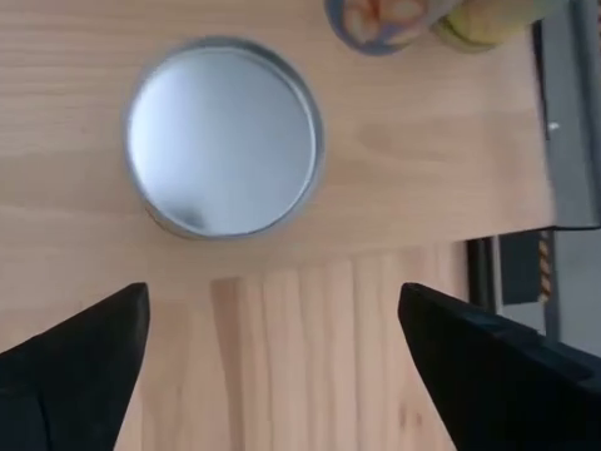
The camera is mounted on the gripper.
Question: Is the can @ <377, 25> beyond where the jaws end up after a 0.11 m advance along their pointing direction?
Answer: yes

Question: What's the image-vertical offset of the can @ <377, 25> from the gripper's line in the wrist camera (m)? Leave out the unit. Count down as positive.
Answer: -0.082

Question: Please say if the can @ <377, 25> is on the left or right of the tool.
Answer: right

